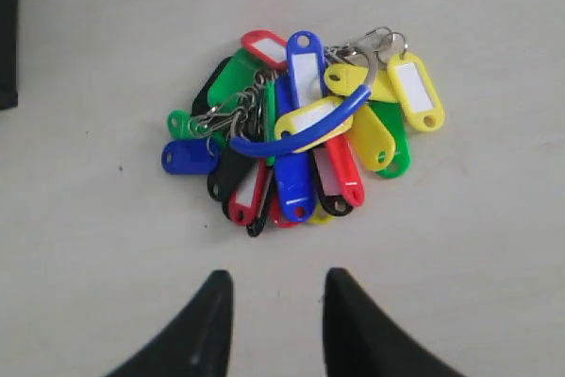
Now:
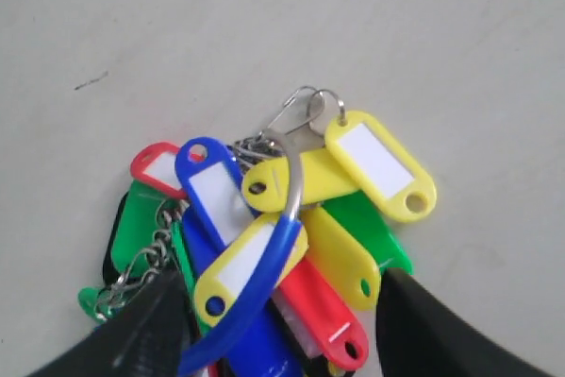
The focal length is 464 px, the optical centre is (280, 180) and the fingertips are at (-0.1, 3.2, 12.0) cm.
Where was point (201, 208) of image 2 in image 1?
[293, 77]
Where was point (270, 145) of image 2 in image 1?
[351, 53]
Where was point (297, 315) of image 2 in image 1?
[329, 164]
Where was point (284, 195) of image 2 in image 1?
[351, 86]
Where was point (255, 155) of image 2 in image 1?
[336, 58]
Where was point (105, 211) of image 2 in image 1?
[204, 66]
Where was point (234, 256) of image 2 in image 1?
[305, 112]
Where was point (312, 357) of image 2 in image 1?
[327, 195]
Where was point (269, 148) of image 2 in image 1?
[346, 58]
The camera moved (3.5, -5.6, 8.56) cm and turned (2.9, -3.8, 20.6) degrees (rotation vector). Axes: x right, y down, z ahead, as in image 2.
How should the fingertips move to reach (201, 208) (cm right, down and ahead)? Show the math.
Match in image 1: (293, 77)
Lens distortion: small
With the camera's turn undone = (293, 77) rotated by (-2.9, 3.8, -20.6) degrees = (290, 97)
Parallax in y = 97 - 208 = -111 px
Pixels from centre = 97 - 180 = -83 px
Depth = (focal length * move down - pixels from centre * move ahead) / parallax = (464 * (-5.6) - (-83) * 8.56) / (-111) = (-2598.4 - (-710.48)) / (-111) = -1887.92 / (-111) = 17.0 cm
Right of the camera = (x - centre x) * depth / focal length = (201 - 280) * 17.0 / 464 = -2.9 cm
Down from the camera = (y - centre y) * depth / focal length = (208 - 180) * 17.0 / 464 = 1.0 cm
Offset = (right, down, depth) - fingertips = (-2.9, 1.0, 17.0) - (-0.1, 3.2, 12.0) = (-2.8, -2.2, 5.0) cm
Between the fingers? no
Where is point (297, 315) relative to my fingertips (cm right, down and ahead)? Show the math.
Match in image 1: (329, 164)
Lens distortion: small
With the camera's turn undone = (329, 164) rotated by (-2.9, 3.8, -20.6) degrees = (355, 165)
Parallax in y = 165 - 315 = -150 px
Pixels from centre = 165 - 180 = -15 px
Depth = (focal length * move down - pixels from centre * move ahead) / parallax = (464 * (-5.6) - (-15) * 8.56) / (-150) = (-2598.4 - (-128.4)) / (-150) = -2470 / (-150) = 16.5 cm
Right of the camera = (x - centre x) * depth / focal length = (297 - 280) * 16.5 / 464 = 0.6 cm
Down from the camera = (y - centre y) * depth / focal length = (315 - 180) * 16.5 / 464 = 4.8 cm
Offset = (right, down, depth) - fingertips = (0.6, 4.8, 16.5) - (-0.1, 3.2, 12.0) = (0.7, 1.6, 4.5) cm
Between the fingers? no
